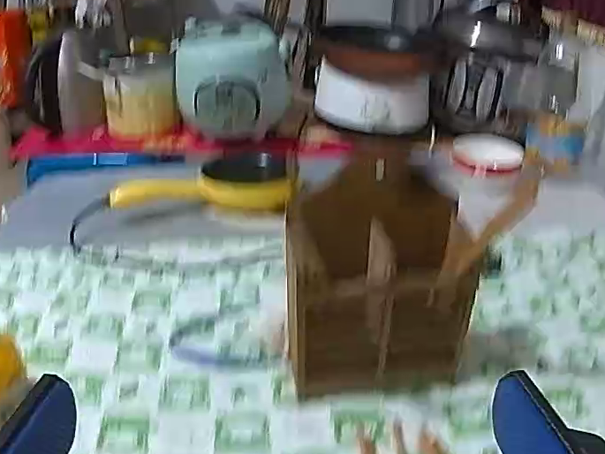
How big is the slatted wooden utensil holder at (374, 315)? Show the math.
Physical size ~ 19.0 cm
Opposite edges: (381, 158), (386, 387)
Size in pixels = sqrt((386 - 381)**2 + (387 - 158)**2) = 229 px
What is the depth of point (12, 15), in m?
1.698
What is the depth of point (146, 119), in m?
1.026
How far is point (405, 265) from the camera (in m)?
0.455
